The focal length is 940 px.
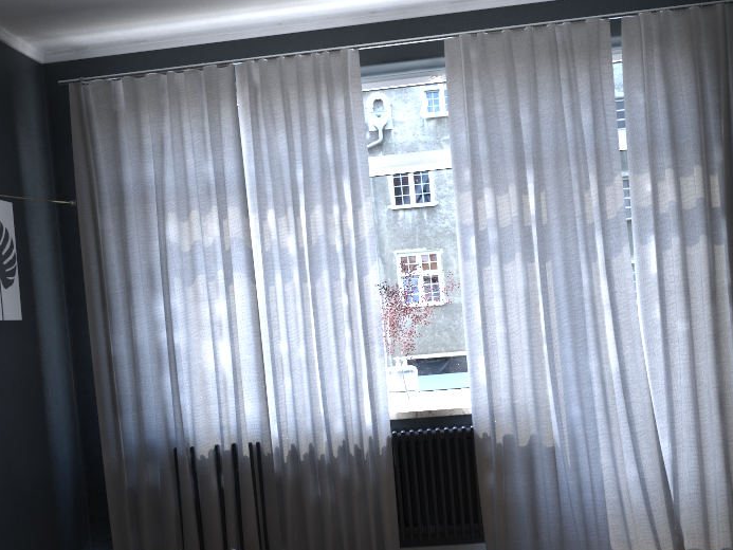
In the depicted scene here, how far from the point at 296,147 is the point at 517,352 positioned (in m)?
1.58

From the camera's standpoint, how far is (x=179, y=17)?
4.91m

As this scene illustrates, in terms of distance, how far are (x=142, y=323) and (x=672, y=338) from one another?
279cm

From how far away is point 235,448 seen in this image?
504 cm

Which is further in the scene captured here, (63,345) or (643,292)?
(63,345)

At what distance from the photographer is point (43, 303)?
197 inches

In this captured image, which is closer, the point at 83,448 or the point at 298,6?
the point at 298,6

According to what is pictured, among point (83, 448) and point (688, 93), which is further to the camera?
point (83, 448)

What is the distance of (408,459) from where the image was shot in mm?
5087

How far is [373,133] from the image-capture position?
537 centimetres

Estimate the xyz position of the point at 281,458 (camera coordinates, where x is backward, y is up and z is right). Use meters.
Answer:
(-4.95, -0.98, -0.45)

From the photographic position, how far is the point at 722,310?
15.7 ft

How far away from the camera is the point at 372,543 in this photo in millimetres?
4896

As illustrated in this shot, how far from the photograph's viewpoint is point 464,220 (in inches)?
194

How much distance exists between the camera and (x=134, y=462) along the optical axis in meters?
5.05

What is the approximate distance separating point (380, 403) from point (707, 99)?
7.37ft

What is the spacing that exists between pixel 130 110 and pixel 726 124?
3076 millimetres

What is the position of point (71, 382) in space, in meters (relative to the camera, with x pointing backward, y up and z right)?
(-5.25, -0.61, -1.68)

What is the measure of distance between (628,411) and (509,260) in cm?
98

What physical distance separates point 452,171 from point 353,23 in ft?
3.23

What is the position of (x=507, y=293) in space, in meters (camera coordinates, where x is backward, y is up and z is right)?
(-4.87, -0.10, 0.72)
